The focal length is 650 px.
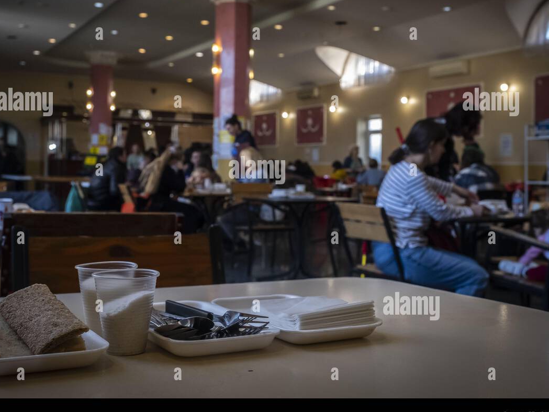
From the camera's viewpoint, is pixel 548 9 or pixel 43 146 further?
pixel 43 146

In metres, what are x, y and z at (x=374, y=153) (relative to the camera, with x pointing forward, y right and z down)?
(16.93, 2.61, -1.38)

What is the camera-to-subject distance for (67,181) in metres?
12.9

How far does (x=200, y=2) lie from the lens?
37.8 ft

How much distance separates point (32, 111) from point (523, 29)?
47.6 feet

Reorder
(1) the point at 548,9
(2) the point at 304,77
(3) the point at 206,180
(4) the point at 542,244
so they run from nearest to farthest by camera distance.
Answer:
1. (4) the point at 542,244
2. (3) the point at 206,180
3. (1) the point at 548,9
4. (2) the point at 304,77

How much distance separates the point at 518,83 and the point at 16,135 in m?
14.6

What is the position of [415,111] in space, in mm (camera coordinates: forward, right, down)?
(15231, 3304, -2225)

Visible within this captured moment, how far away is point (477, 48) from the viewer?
44.1 feet

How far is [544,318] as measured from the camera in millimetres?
1136

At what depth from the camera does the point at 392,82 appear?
15815 mm

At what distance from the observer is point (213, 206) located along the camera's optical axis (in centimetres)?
669

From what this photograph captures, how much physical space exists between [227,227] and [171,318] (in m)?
4.69

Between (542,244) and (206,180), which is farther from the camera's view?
(206,180)

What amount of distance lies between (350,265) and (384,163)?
42.2 ft

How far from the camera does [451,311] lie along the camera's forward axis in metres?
1.20

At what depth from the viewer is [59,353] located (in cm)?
77

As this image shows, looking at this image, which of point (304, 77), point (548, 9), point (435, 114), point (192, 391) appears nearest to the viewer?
point (192, 391)

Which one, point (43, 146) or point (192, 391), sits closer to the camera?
point (192, 391)

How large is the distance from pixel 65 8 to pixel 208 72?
7.50m

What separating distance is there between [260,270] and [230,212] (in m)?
0.73

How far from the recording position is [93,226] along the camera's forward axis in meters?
2.14

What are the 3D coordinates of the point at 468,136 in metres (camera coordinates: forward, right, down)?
(4.56, 1.36, -0.49)
